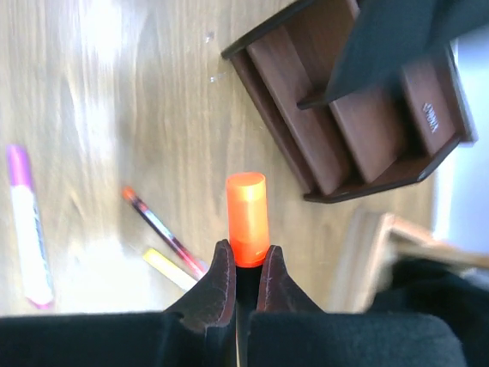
In this picture, the pink marker at (30, 228) is positioned, with respect to the orange marker at (247, 215), to the left.
Distance to the camera of the pink marker at (30, 228), compared with the orange marker at (247, 215): farther.
Which way the yellow marker at (169, 268) moves to reach the pink marker at (30, 228), left or right in the image: left.
toward the orange marker at (247, 215), the camera-relative depth direction for the yellow marker at (169, 268): closer
